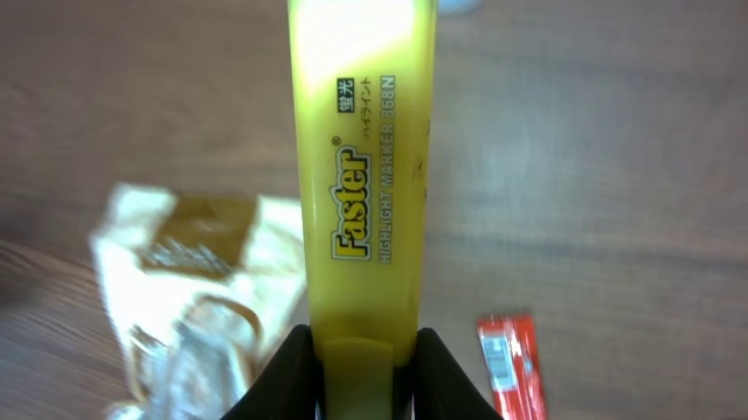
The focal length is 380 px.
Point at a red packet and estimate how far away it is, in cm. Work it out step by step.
Pixel: (505, 331)
Edge pixels: (489, 372), (538, 364)
Size in the image = sqrt((538 - 489)^2 + (372 - 364)^2) = 50 px
Real size: about 3.0 cm
Depth = focal length * real size / size in the image = 380 * 3.0 / 50 = 22.8 cm
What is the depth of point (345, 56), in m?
0.06
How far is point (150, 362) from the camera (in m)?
0.27
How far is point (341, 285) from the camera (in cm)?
7.5
